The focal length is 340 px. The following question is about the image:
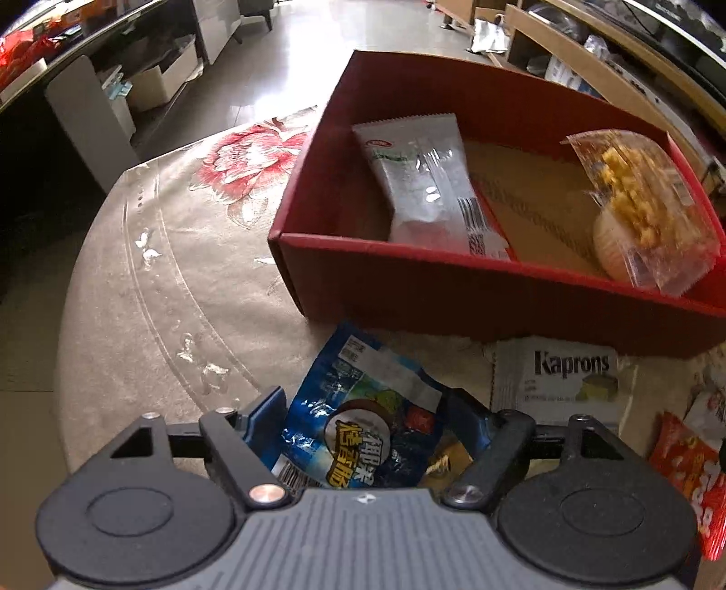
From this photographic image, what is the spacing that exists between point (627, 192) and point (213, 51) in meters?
1.082

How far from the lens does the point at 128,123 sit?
470mm

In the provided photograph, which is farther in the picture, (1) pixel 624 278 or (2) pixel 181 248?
(2) pixel 181 248

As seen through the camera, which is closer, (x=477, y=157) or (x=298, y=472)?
(x=298, y=472)

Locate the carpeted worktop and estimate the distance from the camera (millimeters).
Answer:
(150, 291), 179 millimeters

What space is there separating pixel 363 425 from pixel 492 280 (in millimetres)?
74

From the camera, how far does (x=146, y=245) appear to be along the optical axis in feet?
0.633

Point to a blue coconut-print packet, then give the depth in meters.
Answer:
(358, 426), 0.129 meters

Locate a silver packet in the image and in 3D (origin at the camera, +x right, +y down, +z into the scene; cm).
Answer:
(421,180), at (3.0, -7.2, 16.9)

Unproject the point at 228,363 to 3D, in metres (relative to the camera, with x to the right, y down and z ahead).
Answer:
(-0.070, 0.024, 0.162)

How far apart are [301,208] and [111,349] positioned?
148 millimetres

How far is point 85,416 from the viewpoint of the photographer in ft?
0.479

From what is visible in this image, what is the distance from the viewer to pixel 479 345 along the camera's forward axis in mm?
166

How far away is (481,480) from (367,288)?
8.5 centimetres

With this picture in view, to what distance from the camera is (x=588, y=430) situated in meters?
0.080

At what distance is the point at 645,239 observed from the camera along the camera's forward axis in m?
0.130

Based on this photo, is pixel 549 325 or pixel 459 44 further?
pixel 459 44

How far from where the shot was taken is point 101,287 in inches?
7.11

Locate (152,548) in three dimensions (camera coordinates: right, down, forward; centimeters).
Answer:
(-3.5, 3.9, 3.8)

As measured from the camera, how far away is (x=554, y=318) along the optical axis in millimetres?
131
